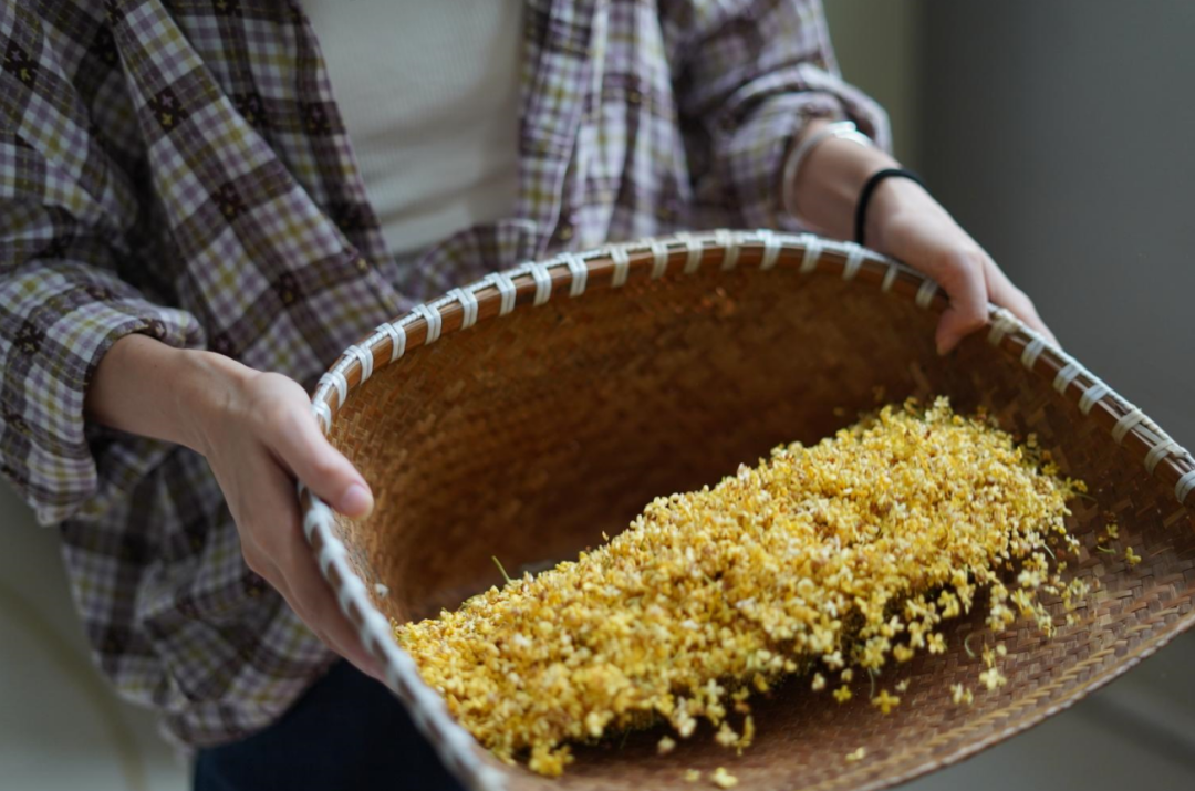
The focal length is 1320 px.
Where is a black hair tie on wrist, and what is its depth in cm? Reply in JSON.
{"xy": [871, 189], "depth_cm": 69.4}
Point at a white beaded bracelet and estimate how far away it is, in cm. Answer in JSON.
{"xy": [808, 147], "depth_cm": 74.1}
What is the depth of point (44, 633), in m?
0.803
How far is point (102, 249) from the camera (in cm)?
65.3
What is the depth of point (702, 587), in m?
0.505
